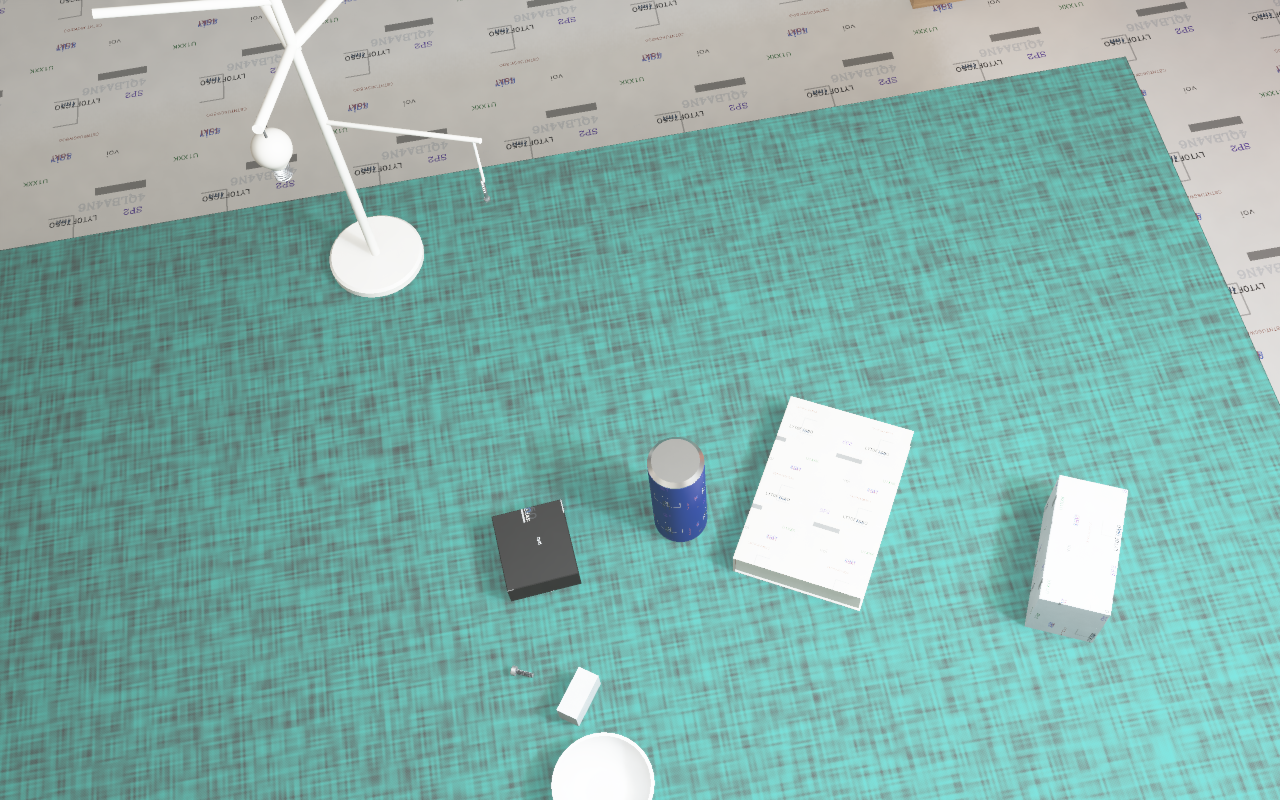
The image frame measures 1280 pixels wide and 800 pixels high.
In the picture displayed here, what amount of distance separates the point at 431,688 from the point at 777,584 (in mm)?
347

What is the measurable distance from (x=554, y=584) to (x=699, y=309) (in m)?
0.352

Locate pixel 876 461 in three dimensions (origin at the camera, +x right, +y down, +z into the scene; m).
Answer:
(0.233, 0.061, 1.389)

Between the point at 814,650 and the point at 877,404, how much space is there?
27.4 centimetres

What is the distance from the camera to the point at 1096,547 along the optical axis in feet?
4.219

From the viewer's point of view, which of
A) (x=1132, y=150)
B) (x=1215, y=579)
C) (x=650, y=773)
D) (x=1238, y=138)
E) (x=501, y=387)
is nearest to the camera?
(x=650, y=773)

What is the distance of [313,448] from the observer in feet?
4.834

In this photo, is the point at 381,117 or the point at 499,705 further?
the point at 381,117

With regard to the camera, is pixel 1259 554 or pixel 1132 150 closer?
pixel 1259 554

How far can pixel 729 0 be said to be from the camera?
2.599 m

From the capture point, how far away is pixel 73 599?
1.409 metres

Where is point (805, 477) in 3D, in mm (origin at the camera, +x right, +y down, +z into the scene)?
(163, 76, 1385)

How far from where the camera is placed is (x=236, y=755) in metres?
1.322

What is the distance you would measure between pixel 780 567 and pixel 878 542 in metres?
0.097

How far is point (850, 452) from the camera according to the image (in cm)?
139.5

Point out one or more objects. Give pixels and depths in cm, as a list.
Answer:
- bulb (273,152): 121.9 cm
- block (578,696): 130.3 cm

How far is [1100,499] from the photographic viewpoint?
1.308 m

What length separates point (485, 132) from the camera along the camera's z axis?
248.6 centimetres
